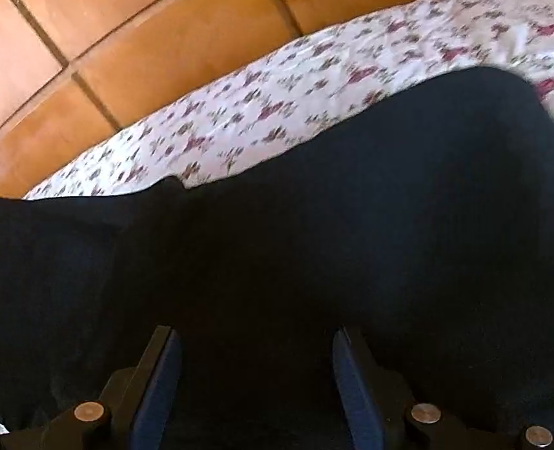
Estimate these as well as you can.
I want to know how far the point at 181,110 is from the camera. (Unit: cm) 55.4cm.
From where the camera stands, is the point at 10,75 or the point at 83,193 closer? The point at 83,193.
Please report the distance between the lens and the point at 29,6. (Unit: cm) 51.8cm.
